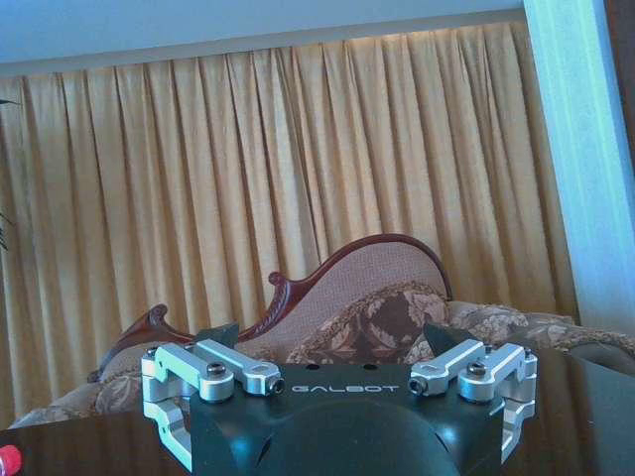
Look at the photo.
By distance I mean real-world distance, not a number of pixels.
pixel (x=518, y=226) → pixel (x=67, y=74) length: 2.96 m
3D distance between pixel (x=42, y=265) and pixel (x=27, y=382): 0.68 m
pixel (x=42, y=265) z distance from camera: 2.29 m
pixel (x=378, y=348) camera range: 1.50 m
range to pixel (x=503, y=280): 2.35 m
